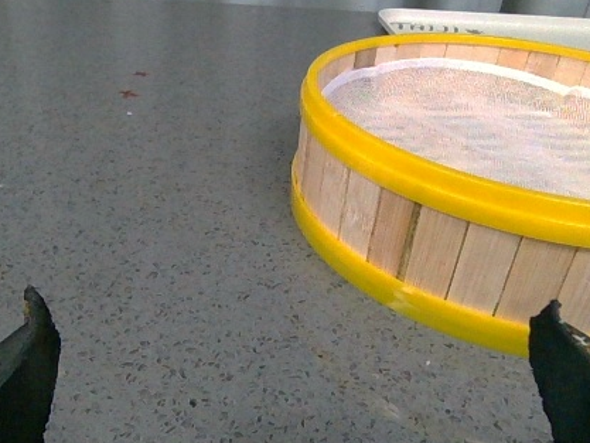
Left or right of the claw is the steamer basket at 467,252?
Confirmed: right.
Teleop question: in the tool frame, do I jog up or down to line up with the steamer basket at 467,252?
It's down in the gripper's frame.
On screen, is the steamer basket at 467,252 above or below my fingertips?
In the photo, the steamer basket at 467,252 is above the fingertips.
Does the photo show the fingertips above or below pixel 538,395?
The fingertips appear above pixel 538,395 in the photo.
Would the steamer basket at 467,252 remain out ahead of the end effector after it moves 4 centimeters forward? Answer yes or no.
Yes.
